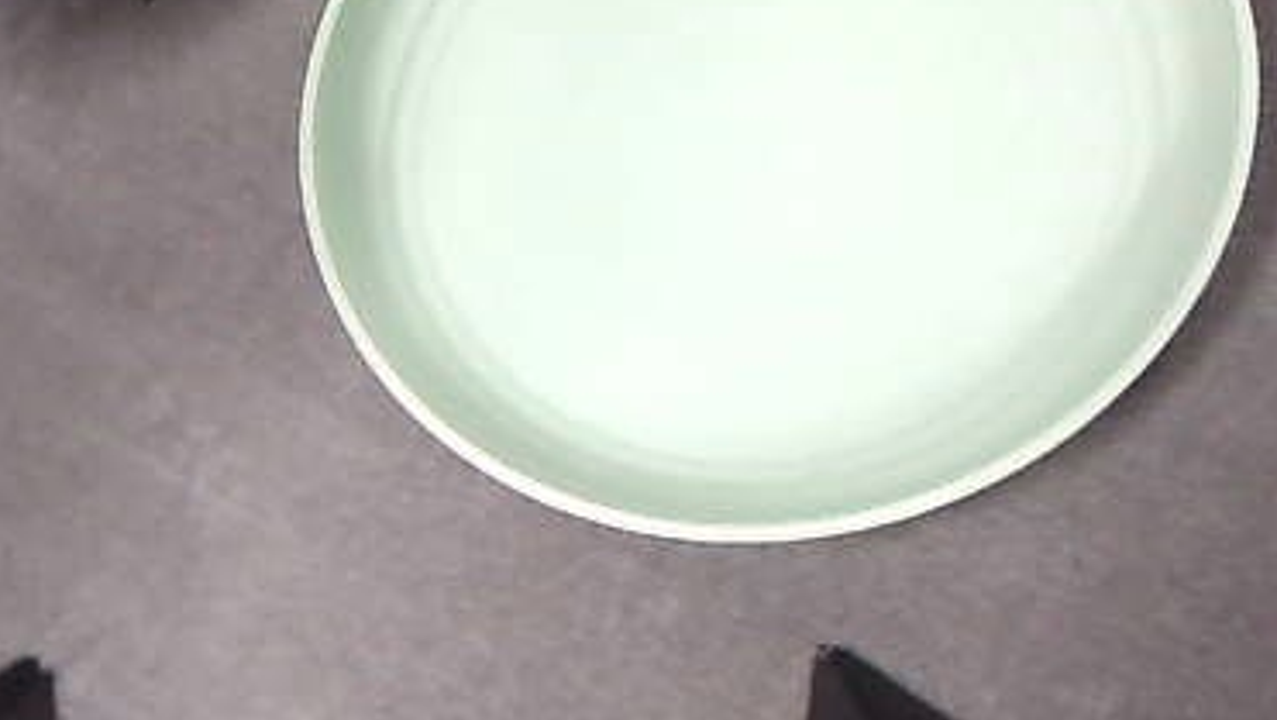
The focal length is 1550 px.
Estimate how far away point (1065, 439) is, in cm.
29.8
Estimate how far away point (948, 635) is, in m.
0.311
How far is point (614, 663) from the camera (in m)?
0.327
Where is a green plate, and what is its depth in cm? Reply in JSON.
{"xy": [783, 98], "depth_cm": 35.3}
